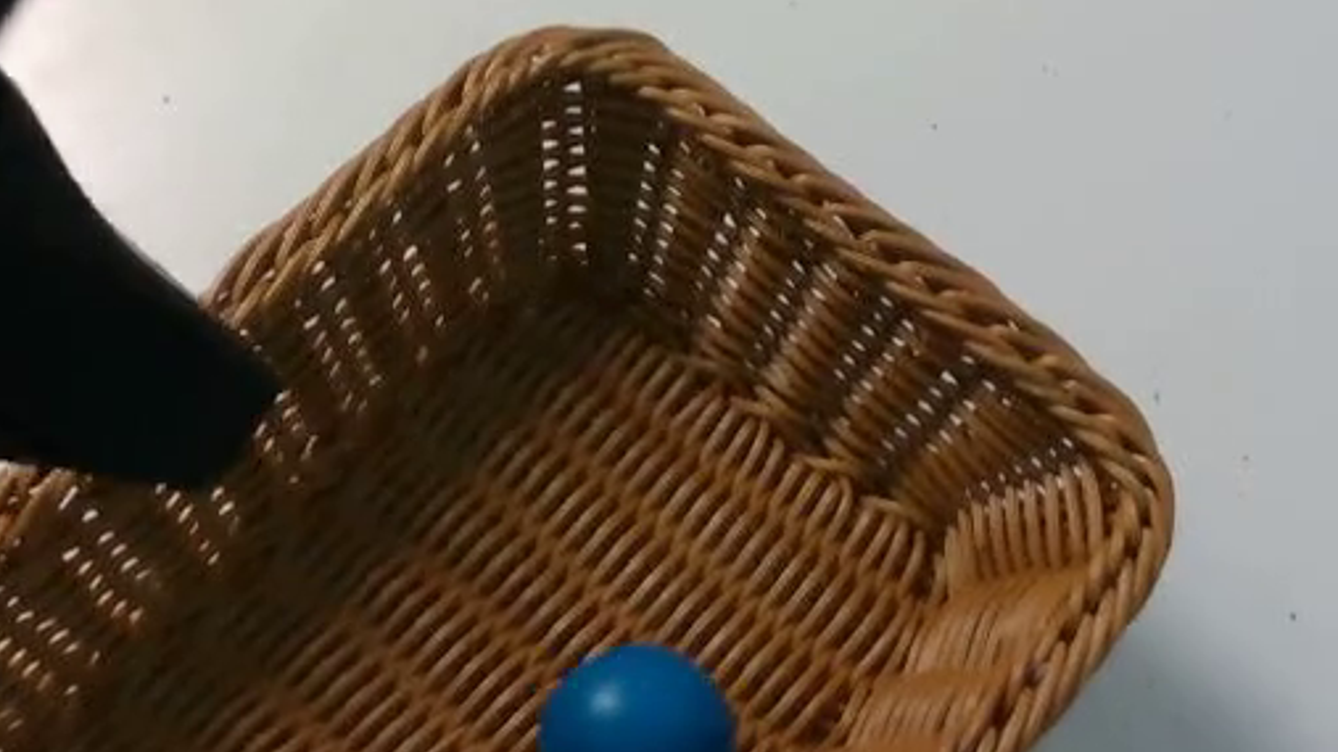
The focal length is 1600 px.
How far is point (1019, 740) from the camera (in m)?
0.327
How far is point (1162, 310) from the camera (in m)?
0.440
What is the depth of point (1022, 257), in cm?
44.6
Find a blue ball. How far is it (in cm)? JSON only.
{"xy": [637, 726], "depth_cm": 34.3}
